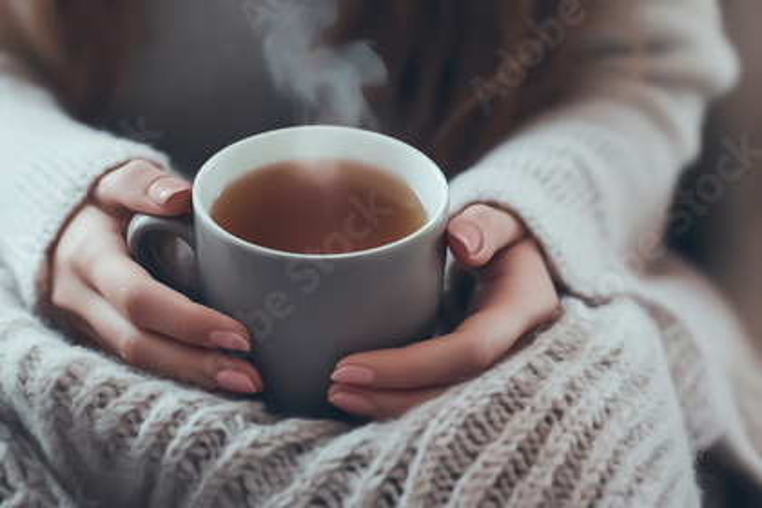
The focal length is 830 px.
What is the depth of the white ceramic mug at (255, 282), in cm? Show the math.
Opposite edges: (229, 317), (427, 157)
True size ≈ 10.4 cm
Size in pixels = √((427 − 229)² + (317 − 157)²) = 255 px
Depth = focal length × true size / size in pixels = 830 × 10.4 / 255 = 33.9 cm
